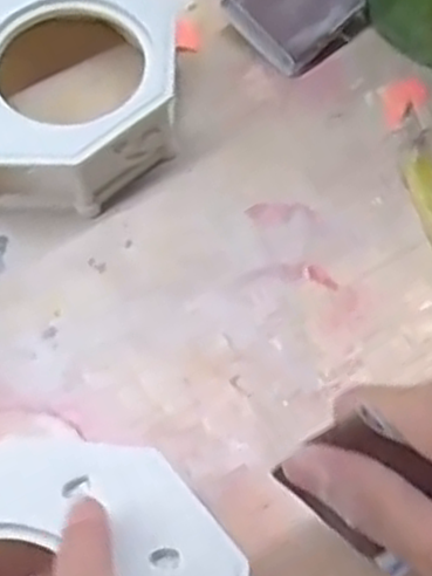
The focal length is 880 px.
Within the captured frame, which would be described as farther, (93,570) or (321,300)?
(321,300)

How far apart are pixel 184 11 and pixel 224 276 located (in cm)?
14.4

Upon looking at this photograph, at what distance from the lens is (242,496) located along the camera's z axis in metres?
0.31

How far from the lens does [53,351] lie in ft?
1.11

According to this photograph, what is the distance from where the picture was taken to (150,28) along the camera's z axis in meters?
0.38

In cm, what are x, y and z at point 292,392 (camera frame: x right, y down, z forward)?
(2.9, 4.0, 33.0)

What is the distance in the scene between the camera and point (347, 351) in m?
0.34

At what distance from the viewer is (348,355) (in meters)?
0.34

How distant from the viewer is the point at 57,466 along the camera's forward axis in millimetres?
283

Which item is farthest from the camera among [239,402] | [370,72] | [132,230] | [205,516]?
[370,72]

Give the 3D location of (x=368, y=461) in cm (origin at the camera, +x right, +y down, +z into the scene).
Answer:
(4.5, 5.2, 25.6)

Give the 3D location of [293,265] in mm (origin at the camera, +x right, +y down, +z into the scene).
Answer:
(31, -9, 357)

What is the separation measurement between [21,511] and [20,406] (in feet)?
0.20

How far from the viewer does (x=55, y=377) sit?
1.096 feet

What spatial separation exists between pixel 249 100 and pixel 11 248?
125mm

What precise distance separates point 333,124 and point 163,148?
0.08 m

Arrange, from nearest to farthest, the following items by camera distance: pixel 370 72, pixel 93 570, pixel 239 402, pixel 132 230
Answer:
pixel 93 570, pixel 239 402, pixel 132 230, pixel 370 72

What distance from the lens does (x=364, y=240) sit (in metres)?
0.36

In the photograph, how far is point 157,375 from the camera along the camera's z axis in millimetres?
337

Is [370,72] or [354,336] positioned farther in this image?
[370,72]

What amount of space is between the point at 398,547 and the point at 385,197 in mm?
169

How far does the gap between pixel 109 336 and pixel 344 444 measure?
12.0 centimetres

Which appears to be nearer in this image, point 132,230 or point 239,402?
point 239,402
